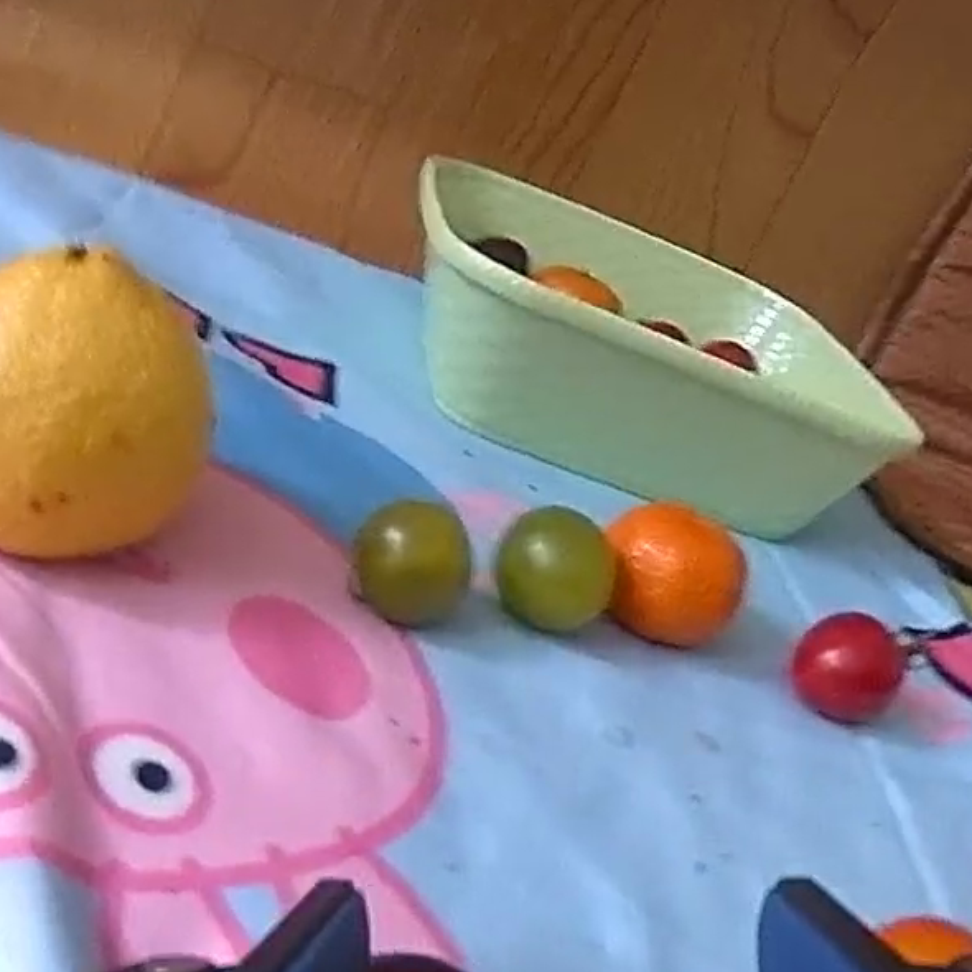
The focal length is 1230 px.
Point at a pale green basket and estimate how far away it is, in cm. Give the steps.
Pixel: (574, 384)
Edge pixels: (426, 276), (882, 465)
Span in the image = √((882 - 426)² + (465 - 276)²) = 494 px
Real span ≈ 15.3 cm
Distance from the camera = focal length × real span / span in the image = 1230 × 15.3 / 494 = 38.1 cm
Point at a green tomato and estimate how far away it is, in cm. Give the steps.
Pixel: (556, 564)
Edge pixels: (555, 508), (555, 633)
Span in the image = 633 - 508 = 125 px
Real span ≈ 2.9 cm
Distance from the camera = focal length × real span / span in the image = 1230 × 2.9 / 125 = 28.5 cm
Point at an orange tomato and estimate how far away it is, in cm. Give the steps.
Pixel: (676, 564)
Edge pixels: (676, 504), (676, 646)
Span in the image = 646 - 504 = 142 px
Real span ≈ 3.5 cm
Distance from the camera = focal length × real span / span in the image = 1230 × 3.5 / 142 = 30.3 cm
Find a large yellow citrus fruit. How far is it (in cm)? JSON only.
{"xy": [53, 414], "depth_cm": 20.4}
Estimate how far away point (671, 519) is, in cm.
30.3
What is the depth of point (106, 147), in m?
0.44
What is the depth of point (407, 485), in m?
0.32
